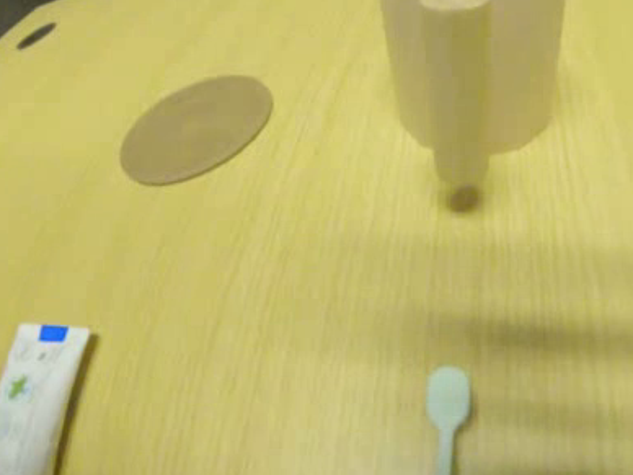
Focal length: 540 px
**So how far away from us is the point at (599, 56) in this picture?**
25.9 centimeters

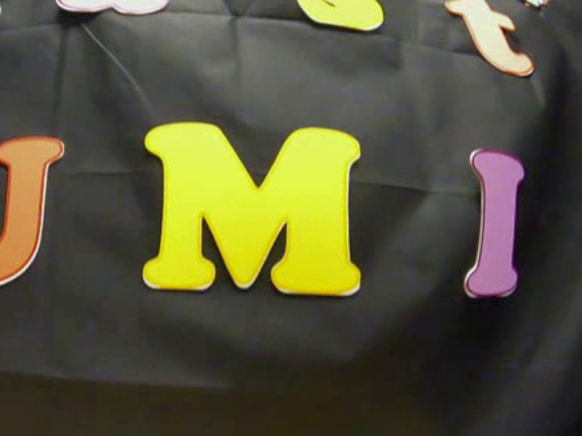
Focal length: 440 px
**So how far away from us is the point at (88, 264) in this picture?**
56.2 centimeters

